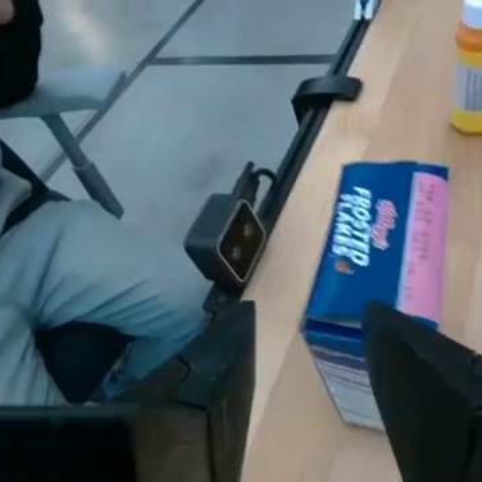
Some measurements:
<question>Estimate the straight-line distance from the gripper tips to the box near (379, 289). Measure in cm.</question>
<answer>3.0</answer>
